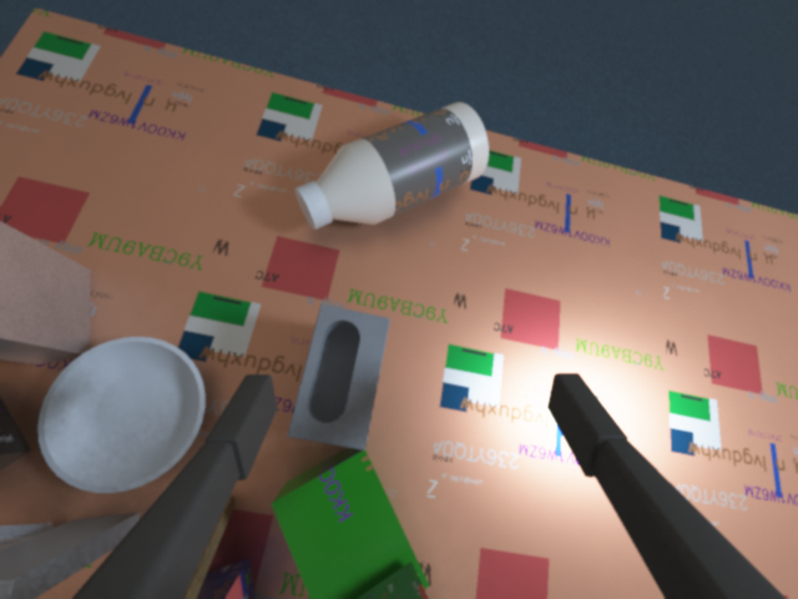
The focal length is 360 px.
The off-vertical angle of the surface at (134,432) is 90°.
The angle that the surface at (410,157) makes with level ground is 21°.
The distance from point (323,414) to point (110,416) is 136 mm.
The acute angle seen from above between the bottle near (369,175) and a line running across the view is 31°.
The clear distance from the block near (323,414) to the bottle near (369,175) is 64 mm.
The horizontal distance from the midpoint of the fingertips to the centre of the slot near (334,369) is 34 mm.
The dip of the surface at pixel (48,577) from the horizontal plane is 90°.
